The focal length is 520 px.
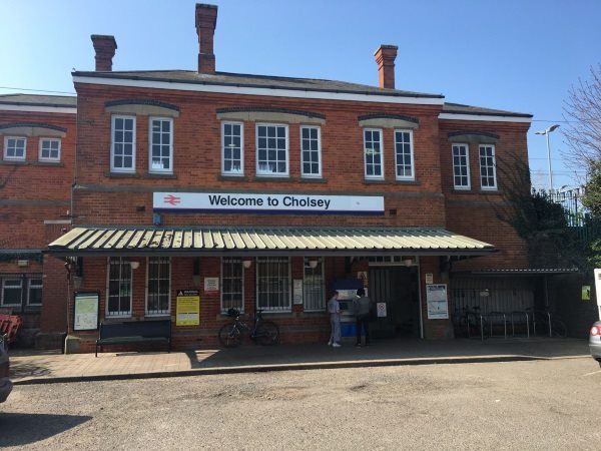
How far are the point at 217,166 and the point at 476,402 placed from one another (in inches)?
367

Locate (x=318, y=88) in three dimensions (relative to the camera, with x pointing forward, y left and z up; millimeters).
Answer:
(14992, -508, 3962)

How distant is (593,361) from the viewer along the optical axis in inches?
453

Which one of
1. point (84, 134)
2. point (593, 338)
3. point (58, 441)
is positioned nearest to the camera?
point (58, 441)

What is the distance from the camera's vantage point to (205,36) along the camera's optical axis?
1656 cm

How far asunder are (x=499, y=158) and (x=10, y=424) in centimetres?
1588

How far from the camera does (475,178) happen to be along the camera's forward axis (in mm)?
17406

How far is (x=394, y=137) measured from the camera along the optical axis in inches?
615

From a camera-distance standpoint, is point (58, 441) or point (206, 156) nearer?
point (58, 441)

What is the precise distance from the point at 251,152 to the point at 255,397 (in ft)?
26.4

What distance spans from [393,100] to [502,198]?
5.26 m

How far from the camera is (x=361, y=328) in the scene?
1373 centimetres

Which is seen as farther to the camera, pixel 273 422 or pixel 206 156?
pixel 206 156

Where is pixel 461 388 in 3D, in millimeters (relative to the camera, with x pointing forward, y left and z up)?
(8703, -2704, -2738)

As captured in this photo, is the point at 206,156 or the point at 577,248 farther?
the point at 577,248

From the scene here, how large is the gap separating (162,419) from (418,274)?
32.6 feet

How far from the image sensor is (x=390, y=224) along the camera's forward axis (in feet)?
49.9

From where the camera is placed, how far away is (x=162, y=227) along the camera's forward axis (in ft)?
45.0

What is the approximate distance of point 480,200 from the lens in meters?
17.2

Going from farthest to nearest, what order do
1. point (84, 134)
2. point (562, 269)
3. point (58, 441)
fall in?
point (562, 269)
point (84, 134)
point (58, 441)

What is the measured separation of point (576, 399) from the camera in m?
7.86

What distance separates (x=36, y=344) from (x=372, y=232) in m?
9.92

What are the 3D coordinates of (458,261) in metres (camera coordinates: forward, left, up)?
(15.58, -4.75, -1.07)
